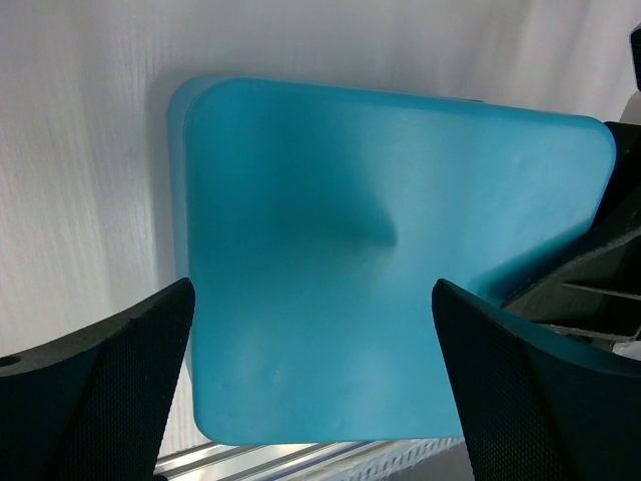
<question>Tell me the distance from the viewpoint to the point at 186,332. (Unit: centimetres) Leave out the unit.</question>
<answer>14.0</answer>
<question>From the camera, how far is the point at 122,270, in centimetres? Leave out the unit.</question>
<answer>21.9</answer>
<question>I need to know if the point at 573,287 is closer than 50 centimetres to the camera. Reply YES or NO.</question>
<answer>YES.</answer>
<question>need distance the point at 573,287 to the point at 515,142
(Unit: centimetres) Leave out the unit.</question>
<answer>7.5</answer>
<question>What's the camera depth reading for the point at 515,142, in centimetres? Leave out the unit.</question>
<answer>16.2</answer>
